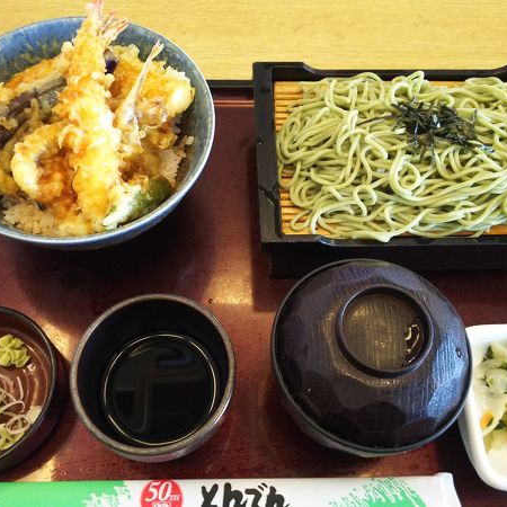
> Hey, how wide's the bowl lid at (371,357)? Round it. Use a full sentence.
The bowl lid at (371,357) measures 4in across.
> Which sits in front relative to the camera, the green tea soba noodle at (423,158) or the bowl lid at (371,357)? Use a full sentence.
Of the green tea soba noodle at (423,158) and the bowl lid at (371,357), the shallower in depth is the bowl lid.
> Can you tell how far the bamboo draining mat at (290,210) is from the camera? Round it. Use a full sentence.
The bamboo draining mat at (290,210) has a depth from the camera of 16in.
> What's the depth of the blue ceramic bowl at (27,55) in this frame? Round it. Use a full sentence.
From where the picture was taken, the blue ceramic bowl at (27,55) is about 16in away.
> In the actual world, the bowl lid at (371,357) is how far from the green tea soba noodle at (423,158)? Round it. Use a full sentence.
The straight-line distance between the bowl lid at (371,357) and the green tea soba noodle at (423,158) is 7in.
